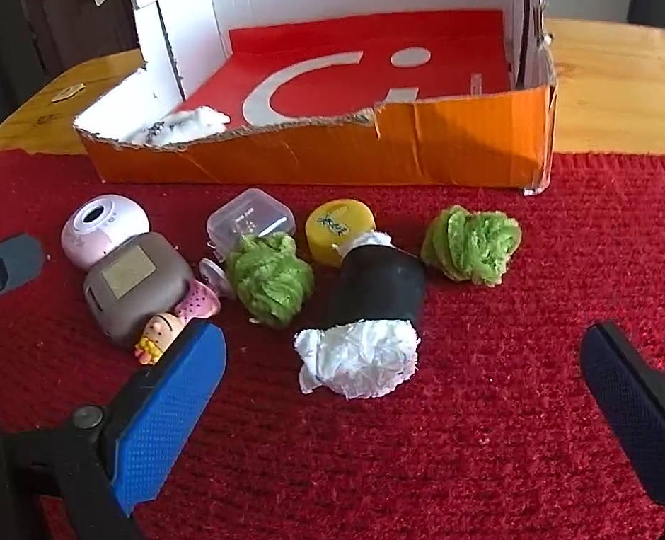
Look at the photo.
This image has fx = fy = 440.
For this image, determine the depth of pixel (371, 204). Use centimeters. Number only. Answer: 21.1
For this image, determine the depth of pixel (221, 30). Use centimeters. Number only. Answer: 35.9
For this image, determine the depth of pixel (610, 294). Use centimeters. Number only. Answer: 15.3
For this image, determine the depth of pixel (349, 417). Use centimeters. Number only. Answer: 14.3
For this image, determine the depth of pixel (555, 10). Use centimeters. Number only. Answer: 102.5
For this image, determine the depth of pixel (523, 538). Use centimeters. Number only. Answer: 10.3
